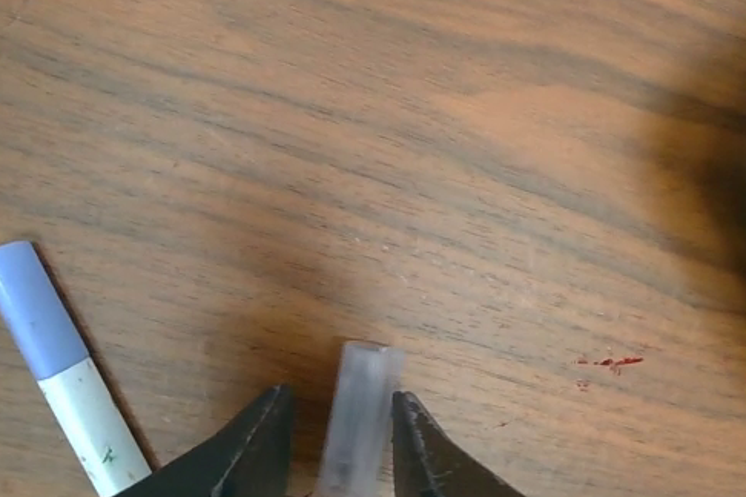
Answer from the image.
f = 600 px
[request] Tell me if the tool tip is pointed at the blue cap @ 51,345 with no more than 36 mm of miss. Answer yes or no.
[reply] No.
